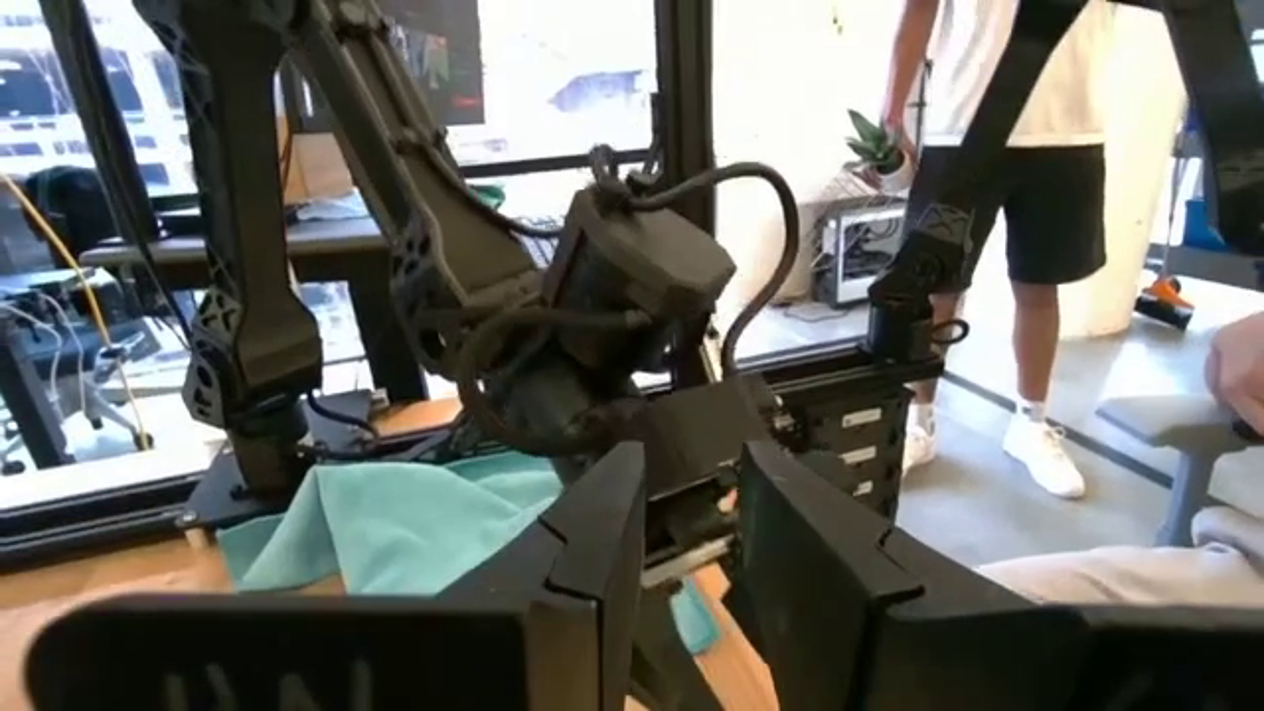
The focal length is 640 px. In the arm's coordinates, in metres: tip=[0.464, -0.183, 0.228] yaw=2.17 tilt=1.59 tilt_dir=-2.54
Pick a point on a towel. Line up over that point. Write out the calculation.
Towel: at (392, 524)
Spot straight below the gripper: below the image
Gap right in the image ~ -0.198 m
Gap up in the image ~ 0.293 m
Image right, in the arm's axes = (cos(yaw), sin(yaw)) = (cos(2.17), sin(2.17)) = (-0.564, 0.826)
Image up, in the arm's axes = (-sin(yaw), cos(yaw)) = (-0.826, -0.564)
Move = gap right * image right + gap up * image up = -0.198 * (-0.564, 0.826) + 0.293 * (-0.826, -0.564) = (-0.130, -0.329) m
Goal = tip + move = (0.464, -0.183) + (-0.130, -0.329) = (0.334, -0.512) m
Distance to move = sqrt((-0.130)**2 + (-0.329)**2) = 0.354 m
Lined up before the move (within 0.02 m)? 0.354 >= 0.02, so no
